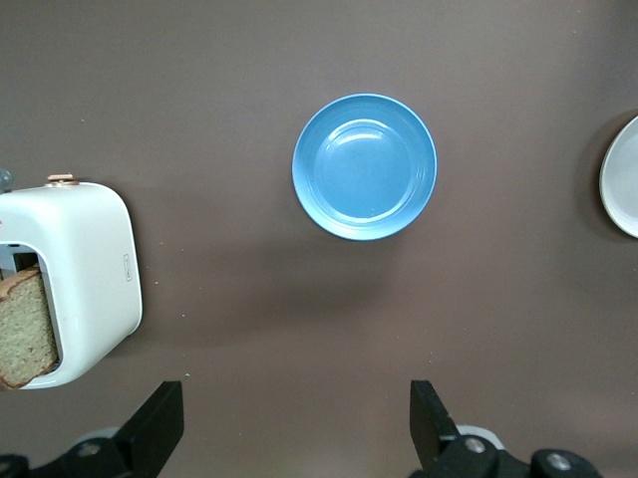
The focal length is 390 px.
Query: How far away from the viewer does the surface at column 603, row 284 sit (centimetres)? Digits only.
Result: 60
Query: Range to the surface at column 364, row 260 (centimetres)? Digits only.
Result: 58
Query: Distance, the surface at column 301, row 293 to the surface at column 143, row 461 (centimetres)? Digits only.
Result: 47
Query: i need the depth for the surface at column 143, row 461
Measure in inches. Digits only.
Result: 5
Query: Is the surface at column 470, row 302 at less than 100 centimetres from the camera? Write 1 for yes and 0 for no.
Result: 1
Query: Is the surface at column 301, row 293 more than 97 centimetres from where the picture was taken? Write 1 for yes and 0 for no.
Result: 0
